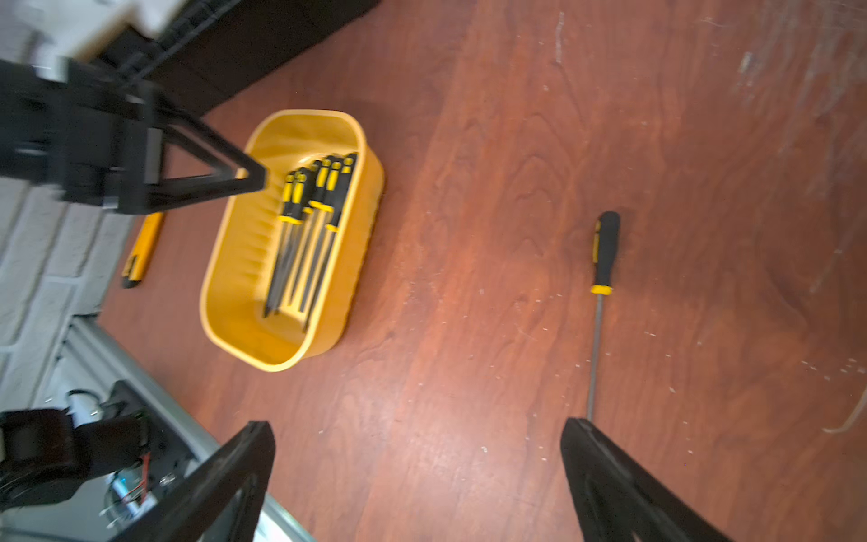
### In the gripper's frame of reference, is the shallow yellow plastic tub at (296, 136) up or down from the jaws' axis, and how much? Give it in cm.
5.5 cm up

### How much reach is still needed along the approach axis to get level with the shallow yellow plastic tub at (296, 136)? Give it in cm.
approx. 32.7 cm

